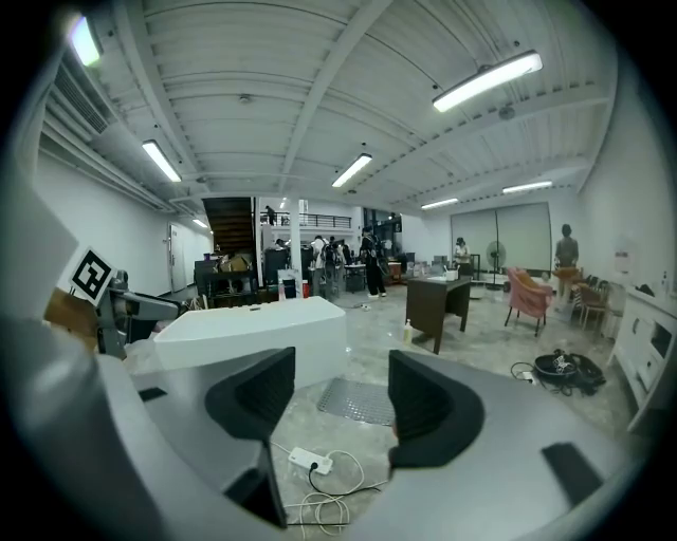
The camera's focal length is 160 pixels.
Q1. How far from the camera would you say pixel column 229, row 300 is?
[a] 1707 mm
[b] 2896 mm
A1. [b]

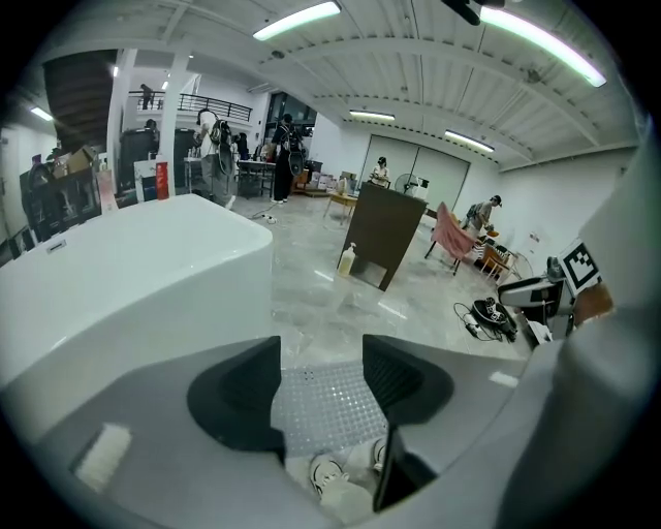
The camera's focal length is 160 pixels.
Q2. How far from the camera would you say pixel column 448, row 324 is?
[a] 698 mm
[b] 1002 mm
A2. [b]

